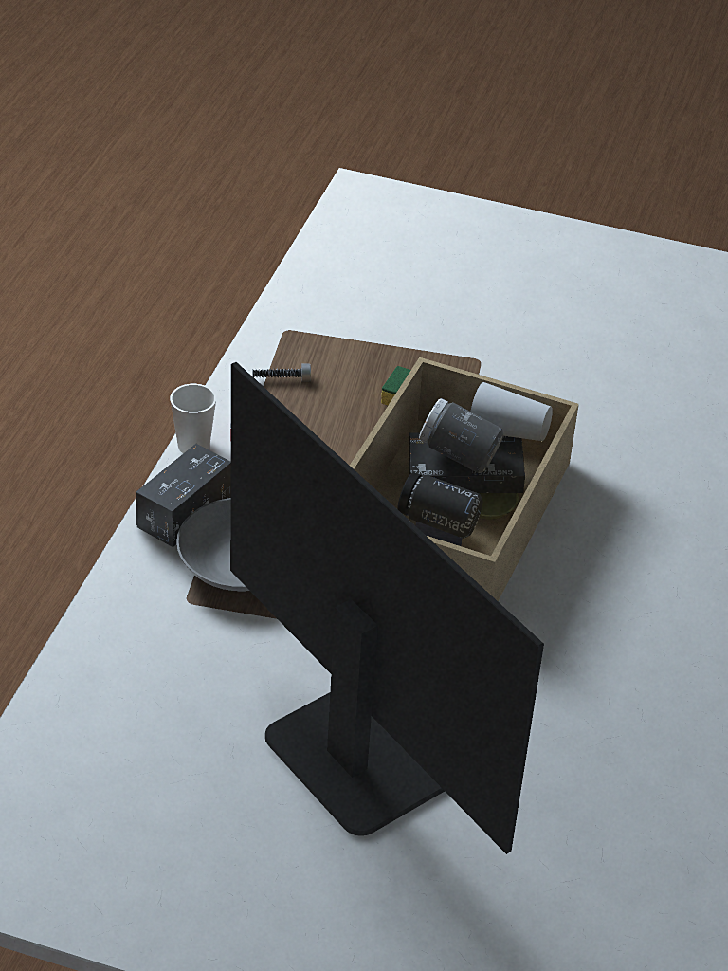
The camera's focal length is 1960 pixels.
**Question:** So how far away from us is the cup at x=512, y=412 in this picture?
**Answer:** I'd estimate 2.93 m.

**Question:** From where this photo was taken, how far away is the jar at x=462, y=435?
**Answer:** It's 2.87 m away.

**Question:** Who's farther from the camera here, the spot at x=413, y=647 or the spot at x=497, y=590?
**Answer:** The spot at x=497, y=590, it's more distant.

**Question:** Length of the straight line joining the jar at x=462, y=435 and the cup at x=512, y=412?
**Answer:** roughly 0.10 m

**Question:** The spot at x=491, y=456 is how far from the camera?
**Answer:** Depth: 2.90 m.

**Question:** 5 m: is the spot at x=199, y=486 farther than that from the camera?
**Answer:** No.

